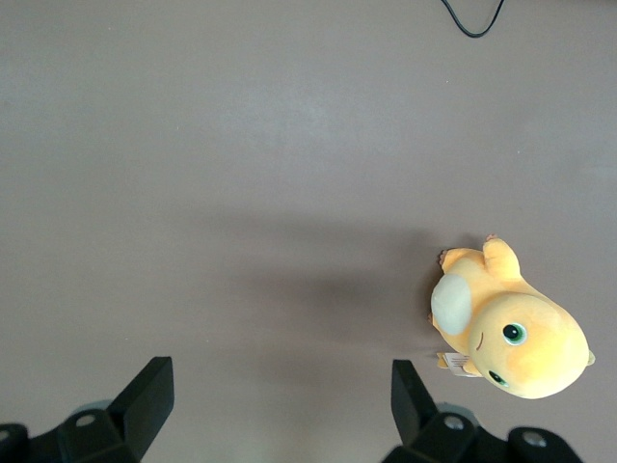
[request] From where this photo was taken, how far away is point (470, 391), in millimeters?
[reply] roughly 638 mm
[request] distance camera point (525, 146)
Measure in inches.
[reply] roughly 22 in
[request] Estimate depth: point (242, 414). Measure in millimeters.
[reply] roughly 637 mm
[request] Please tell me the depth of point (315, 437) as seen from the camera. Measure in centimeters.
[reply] roughly 65 cm
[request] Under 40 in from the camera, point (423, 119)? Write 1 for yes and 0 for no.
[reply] 1
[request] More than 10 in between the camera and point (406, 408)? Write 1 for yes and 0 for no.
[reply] 0
